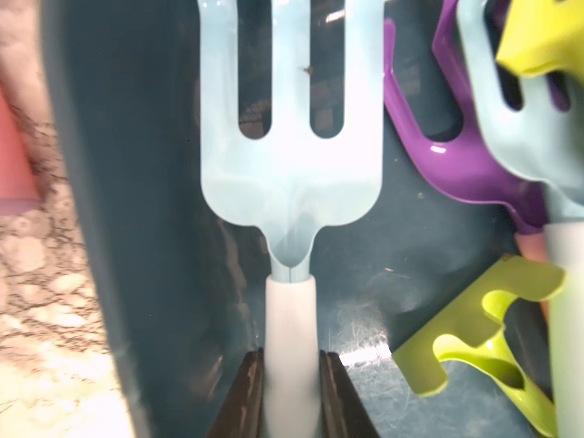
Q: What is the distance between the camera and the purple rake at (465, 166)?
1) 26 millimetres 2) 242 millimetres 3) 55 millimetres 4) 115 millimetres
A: 4
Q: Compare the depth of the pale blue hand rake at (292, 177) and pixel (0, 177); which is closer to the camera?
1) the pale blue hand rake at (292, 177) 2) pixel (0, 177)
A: 1
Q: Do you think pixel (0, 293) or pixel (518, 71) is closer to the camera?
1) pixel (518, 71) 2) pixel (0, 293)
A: 1
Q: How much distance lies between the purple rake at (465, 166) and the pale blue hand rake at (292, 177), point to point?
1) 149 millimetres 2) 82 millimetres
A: 2
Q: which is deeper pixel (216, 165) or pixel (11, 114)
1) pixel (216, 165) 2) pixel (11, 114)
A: 2
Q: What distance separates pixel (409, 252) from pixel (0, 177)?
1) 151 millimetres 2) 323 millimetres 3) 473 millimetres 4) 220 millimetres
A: 4
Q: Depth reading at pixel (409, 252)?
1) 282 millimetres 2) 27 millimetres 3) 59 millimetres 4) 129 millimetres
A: 4
